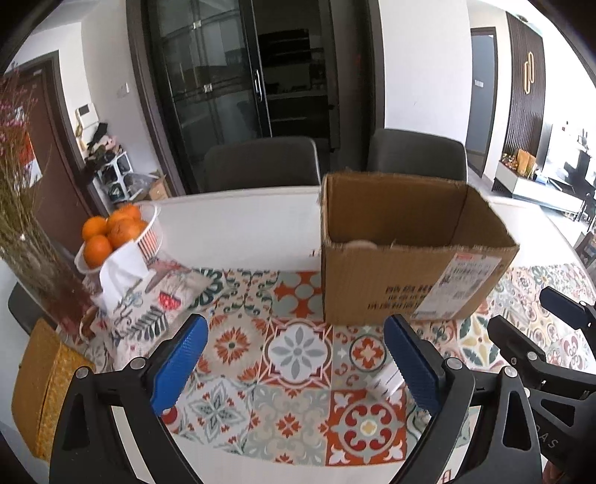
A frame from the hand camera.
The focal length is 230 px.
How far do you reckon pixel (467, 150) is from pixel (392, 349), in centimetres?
409.7

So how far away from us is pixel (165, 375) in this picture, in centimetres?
6.5

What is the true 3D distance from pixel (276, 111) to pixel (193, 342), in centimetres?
336.4

